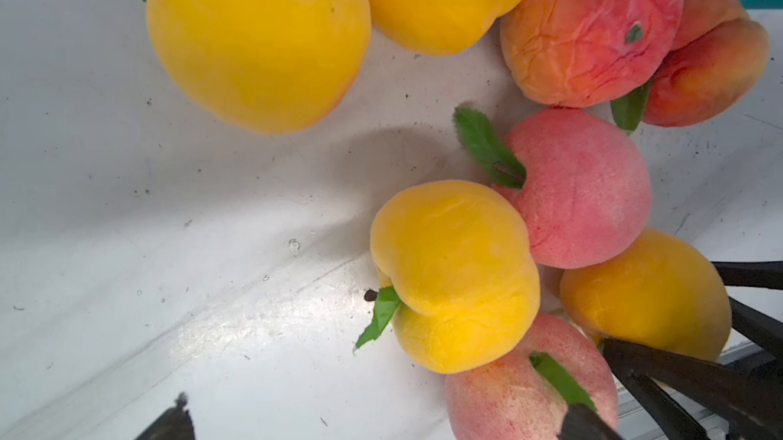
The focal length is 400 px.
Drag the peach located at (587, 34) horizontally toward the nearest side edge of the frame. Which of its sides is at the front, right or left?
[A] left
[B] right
[B] right
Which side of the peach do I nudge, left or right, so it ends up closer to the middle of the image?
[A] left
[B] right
[B] right
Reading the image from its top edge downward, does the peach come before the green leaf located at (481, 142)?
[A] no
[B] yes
[B] yes
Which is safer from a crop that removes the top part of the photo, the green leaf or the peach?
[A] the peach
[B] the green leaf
[B] the green leaf
